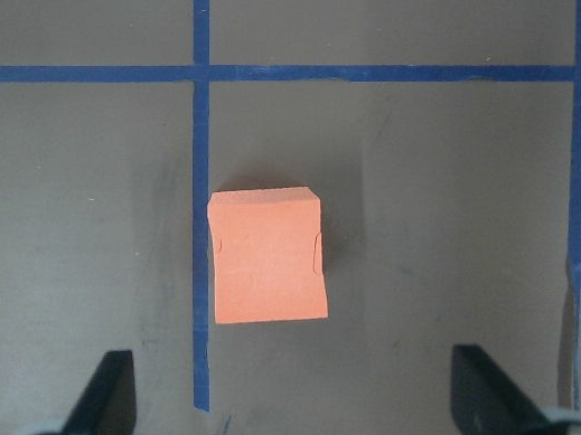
| tool-frame planar TCP move to the orange block at pixel 264,229 | left by 0.6 cm and up by 1.7 cm |
| the orange block at pixel 264,229 camera range | 26.7 cm |
